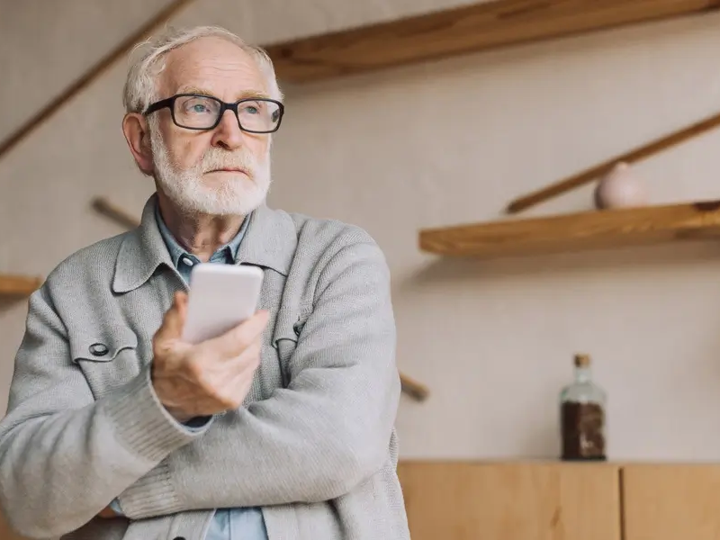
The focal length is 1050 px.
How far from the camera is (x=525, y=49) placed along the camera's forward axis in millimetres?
2432

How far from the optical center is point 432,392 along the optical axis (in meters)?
2.48

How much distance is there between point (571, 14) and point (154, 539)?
151cm

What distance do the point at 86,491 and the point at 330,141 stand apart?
1.67 m

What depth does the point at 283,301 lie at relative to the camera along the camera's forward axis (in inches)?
54.3

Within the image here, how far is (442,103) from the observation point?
2.54m

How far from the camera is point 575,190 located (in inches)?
92.1

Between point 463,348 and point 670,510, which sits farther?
point 463,348

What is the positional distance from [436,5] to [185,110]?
1.24 m

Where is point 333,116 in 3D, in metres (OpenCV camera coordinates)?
(-0.07, -0.39, 2.70)

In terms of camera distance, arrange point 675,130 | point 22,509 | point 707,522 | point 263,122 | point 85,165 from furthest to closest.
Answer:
point 85,165
point 675,130
point 707,522
point 263,122
point 22,509

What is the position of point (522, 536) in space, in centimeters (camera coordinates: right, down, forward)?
(32, 52, 204)

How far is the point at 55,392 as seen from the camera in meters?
1.32

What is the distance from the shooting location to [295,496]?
119 cm

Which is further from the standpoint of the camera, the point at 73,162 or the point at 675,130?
the point at 73,162

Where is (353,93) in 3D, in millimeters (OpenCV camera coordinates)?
(-17, -451, 2675)

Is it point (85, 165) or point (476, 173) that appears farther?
point (85, 165)

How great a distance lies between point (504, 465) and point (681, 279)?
0.55m

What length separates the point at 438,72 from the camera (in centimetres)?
255

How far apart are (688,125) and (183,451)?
4.77 ft

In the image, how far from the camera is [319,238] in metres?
1.46

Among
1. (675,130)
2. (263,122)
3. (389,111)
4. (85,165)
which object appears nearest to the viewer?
(263,122)

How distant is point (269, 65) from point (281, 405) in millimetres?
550
